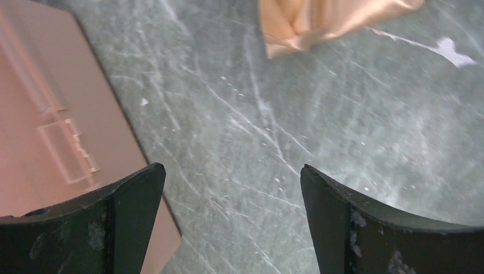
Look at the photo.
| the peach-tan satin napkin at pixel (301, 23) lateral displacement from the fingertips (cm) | 5.9 to the right |
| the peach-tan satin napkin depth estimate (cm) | 22.1 |
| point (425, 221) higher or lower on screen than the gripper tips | lower |
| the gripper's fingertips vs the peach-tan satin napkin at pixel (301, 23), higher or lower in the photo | lower |
